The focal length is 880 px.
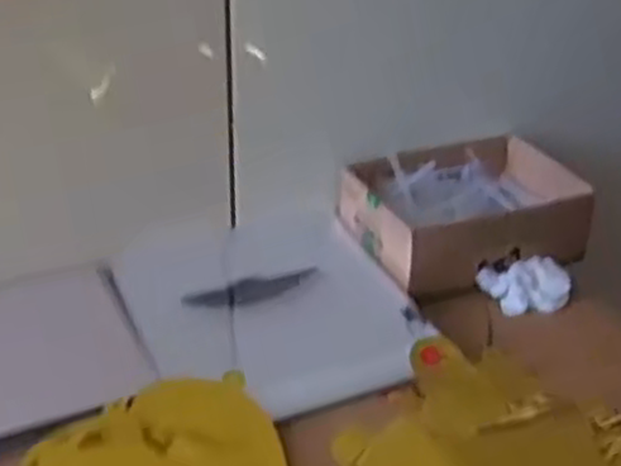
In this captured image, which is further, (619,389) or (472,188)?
(472,188)

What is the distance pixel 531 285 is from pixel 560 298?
0.087 feet

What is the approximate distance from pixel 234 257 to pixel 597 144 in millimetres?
460

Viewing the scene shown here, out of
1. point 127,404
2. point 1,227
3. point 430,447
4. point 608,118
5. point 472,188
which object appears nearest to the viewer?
point 430,447

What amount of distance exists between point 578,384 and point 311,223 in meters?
0.260

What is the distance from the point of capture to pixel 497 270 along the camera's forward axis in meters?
0.734

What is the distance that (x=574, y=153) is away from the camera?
3.299 feet

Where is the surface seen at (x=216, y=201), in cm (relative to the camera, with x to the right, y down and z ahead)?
(-7.9, -2.6, 74.4)

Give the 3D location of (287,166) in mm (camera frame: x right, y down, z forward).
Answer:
(-19, -56, 746)

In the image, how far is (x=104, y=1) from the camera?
70.3cm

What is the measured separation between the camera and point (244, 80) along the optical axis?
0.708 m

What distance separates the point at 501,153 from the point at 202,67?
1.008 ft

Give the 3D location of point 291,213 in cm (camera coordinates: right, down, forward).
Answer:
(-1.6, -1.7, 75.9)

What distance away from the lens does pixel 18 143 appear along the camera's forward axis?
0.704 m

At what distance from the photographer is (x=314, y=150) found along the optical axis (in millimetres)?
743

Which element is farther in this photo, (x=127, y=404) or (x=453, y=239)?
(x=453, y=239)

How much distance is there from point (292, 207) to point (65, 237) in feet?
0.626

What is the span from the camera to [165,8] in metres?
0.707

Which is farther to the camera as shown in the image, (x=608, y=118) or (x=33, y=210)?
(x=608, y=118)

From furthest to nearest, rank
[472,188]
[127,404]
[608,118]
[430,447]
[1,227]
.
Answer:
[608,118] > [472,188] > [1,227] > [127,404] > [430,447]

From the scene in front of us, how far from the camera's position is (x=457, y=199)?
0.804 metres

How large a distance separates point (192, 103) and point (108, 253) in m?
0.141

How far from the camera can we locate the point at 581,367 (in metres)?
0.728
